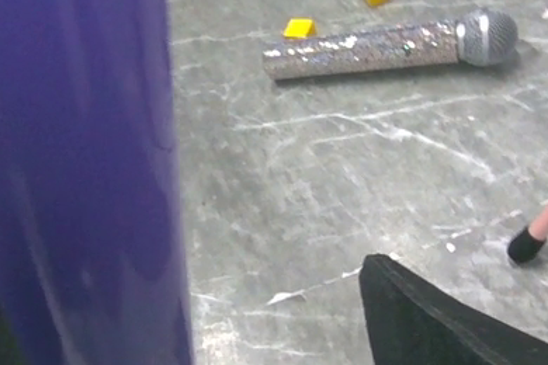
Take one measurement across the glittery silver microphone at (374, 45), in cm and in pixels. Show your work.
Actual size ≈ 23.3 cm
Edges: (264, 53), (517, 36)
Size in the image = √((517 - 264)² + (53 - 36)²) = 254 px
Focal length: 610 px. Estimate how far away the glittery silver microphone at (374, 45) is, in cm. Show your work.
Depth = focal length × actual size / size in the image = 610 × 23.3 / 254 = 56.0 cm
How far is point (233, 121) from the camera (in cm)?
62.9
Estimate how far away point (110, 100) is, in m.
0.068
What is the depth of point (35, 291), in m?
0.086
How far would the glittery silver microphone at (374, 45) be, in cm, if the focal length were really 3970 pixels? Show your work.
Depth = focal length × actual size / size in the image = 3970 × 23.3 / 254 = 364.2 cm
